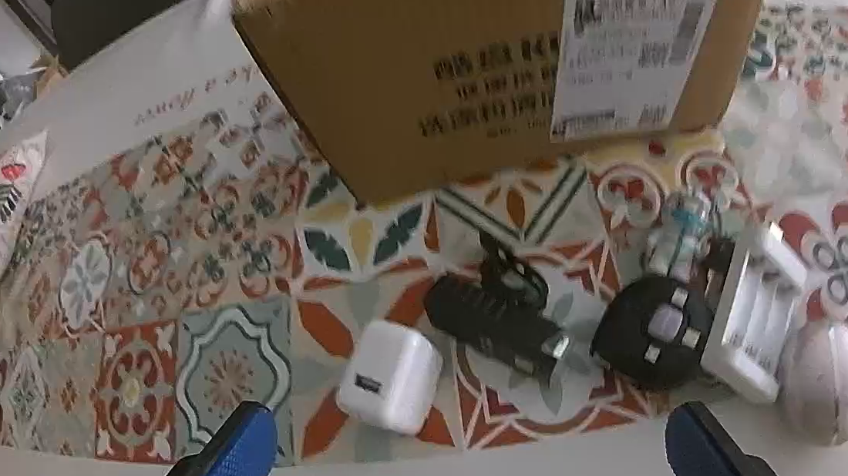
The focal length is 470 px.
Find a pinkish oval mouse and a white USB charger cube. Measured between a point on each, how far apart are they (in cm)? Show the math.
Pinkish oval mouse: at (826, 383), depth ≈ 16.8 cm
White USB charger cube: at (390, 376), depth ≈ 19.1 cm
Offset across the image ≈ 19.6 cm
Depth offset = 19.1 - 16.8 = 2.3 cm
Total distance = √(offset across the image² + depth offset²) = √(19.6² + 2.3²) = 19.7 cm
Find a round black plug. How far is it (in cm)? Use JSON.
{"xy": [654, 333], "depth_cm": 19.6}
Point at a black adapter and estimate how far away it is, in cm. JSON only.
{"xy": [489, 316], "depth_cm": 21.4}
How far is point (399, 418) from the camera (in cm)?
19.0
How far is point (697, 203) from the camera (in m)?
0.22
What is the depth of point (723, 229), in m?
0.24
